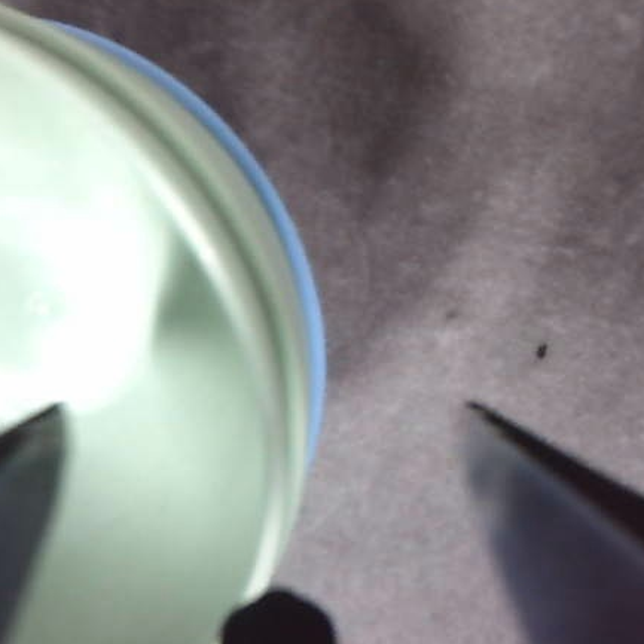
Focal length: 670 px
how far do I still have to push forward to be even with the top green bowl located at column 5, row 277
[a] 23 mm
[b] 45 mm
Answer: [b]
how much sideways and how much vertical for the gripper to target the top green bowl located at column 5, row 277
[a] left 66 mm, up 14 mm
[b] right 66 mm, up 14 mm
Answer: [a]
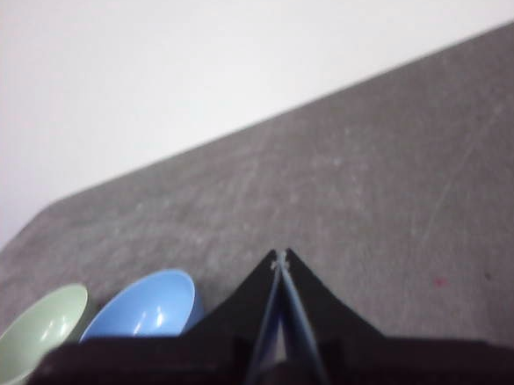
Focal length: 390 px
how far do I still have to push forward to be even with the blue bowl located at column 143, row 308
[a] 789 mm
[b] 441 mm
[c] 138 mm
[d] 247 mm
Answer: [d]
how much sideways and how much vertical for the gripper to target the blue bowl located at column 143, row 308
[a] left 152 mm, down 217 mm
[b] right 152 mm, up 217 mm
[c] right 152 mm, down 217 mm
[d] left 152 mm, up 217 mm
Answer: [a]
